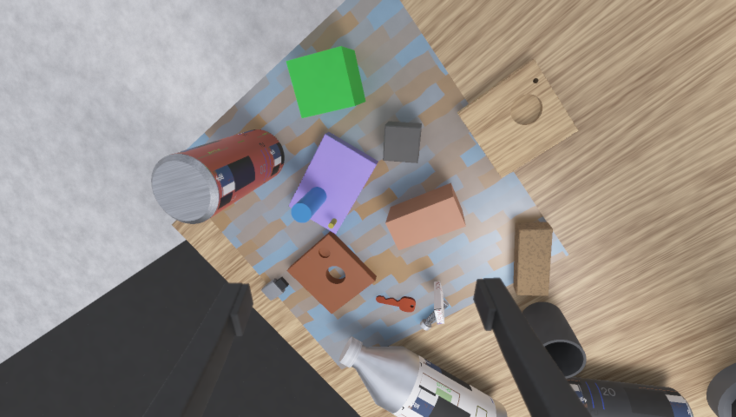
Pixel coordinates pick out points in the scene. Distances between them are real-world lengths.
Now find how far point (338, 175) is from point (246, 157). 3.6 in.
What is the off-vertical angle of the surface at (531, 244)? 90°.
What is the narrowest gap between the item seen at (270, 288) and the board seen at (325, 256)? 0.6 in.
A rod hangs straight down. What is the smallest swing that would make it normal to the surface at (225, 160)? 90°.
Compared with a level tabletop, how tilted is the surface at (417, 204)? 90°.
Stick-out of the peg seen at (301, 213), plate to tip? 2.0 in.
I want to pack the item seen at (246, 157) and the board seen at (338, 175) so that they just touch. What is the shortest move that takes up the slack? 1.0 in.
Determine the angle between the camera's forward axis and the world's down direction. 22°.
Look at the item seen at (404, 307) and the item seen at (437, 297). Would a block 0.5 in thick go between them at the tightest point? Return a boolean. True
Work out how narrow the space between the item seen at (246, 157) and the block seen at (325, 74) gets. 2.0 in.
